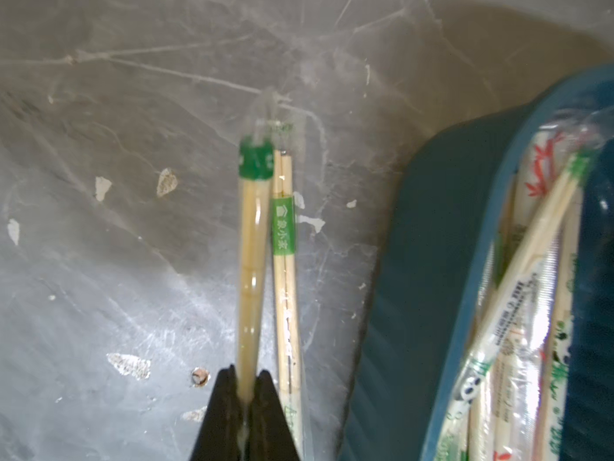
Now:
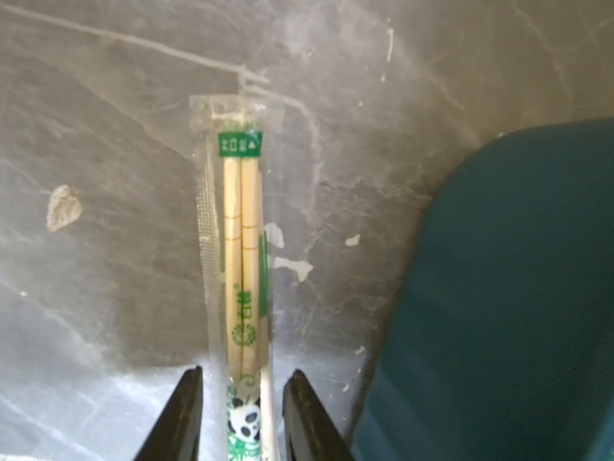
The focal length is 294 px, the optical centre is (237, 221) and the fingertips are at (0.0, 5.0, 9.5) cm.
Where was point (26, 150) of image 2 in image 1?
[148, 147]
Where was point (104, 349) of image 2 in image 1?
[187, 278]
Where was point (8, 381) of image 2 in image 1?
[127, 298]
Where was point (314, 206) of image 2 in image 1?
[324, 180]
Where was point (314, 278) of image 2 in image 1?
[326, 230]
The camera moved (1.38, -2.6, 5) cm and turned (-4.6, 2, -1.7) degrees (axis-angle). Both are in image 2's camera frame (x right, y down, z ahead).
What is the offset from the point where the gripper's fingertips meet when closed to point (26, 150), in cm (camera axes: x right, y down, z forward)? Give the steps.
In image 1: (148, 147)
Lens distortion: small
Corrected for the turn = (148, 147) rotated by (4.6, -2, 1.7) degrees = (137, 117)
Parallax in x = 137 - 26 = 111 px
Pixels from centre = 137 - 237 = -100 px
Depth = (focal length * move right - pixels from centre * move ahead) / parallax = (294 * 1.38 - (-100) * 5) / 111 = (405.72 - (-500)) / 111 = 905.72 / 111 = 8.2 cm
Right of the camera: about -5.9 cm
Down from the camera: about -1.8 cm
Offset = (right, down, depth) - fingertips = (-5.9, -1.8, 8.2) - (0.0, 5.0, 9.5) = (-5.9, -6.8, -1.3) cm
Between the fingers? no
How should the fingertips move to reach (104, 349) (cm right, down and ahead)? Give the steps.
In image 1: (187, 278)
Lens distortion: small
Corrected for the turn = (187, 278) rotated by (4.6, -2, 1.7) degrees = (176, 252)
Parallax in y = 252 - 349 = -97 px
Pixels from centre = 252 - 221 = 31 px
Depth = (focal length * move down - pixels from centre * move ahead) / parallax = (294 * (-2.6) - 31 * 5) / (-97) = (-764.4 - 155) / (-97) = -919.4 / (-97) = 9.5 cm
Right of the camera: about -4.3 cm
Down from the camera: about 3.9 cm
Offset = (right, down, depth) - fingertips = (-4.3, 3.9, 9.5) - (0.0, 5.0, 9.5) = (-4.3, -1.1, 0.0) cm
Between the fingers? maybe
